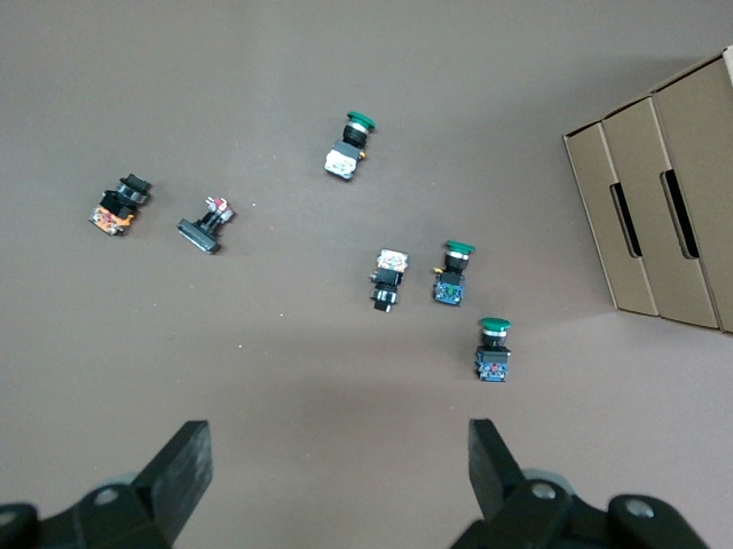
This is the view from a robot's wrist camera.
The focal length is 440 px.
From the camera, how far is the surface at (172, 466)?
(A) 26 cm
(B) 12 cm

(B)

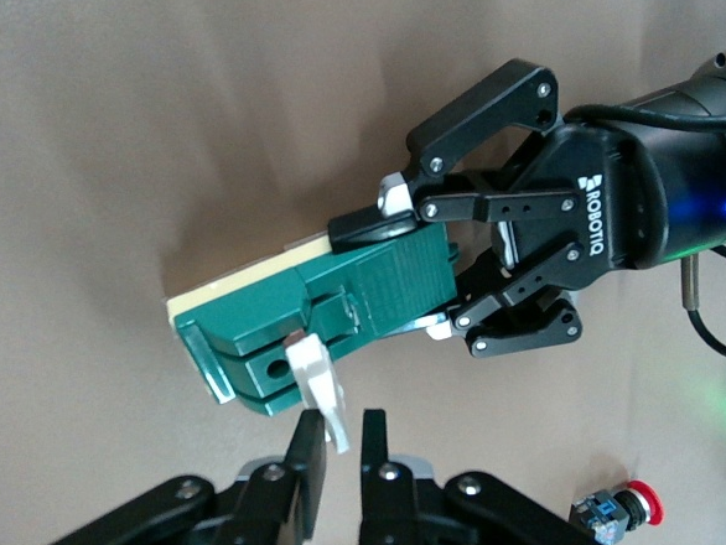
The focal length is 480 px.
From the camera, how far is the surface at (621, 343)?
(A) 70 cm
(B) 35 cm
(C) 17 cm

(B)

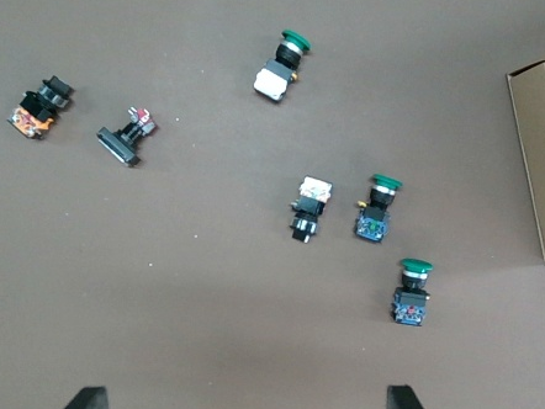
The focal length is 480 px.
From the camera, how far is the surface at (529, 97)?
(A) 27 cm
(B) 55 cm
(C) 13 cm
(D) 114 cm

(B)

